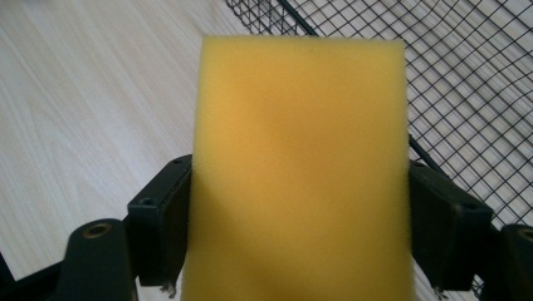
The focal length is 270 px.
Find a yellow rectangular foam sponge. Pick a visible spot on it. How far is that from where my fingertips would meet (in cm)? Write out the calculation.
Where the fingertips would meet: at (287, 166), depth ~ 11.2 cm
Yellow rectangular foam sponge: at (301, 169), depth ~ 8.1 cm
Forward = object depth - fingertip depth = 8.1 - 11.2 = -3.1 cm
Right of the fingertips ~ 0.2 cm
Down from the fingertips ~ -0.1 cm
Total distance = sqrt(forward**2 + right**2 + down**2) = sqrt((-3.1)**2 + 0.2**2 + (-0.1)**2) = 3.1 cm
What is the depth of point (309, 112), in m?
0.083
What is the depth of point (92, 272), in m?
0.050
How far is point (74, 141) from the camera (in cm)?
22.2
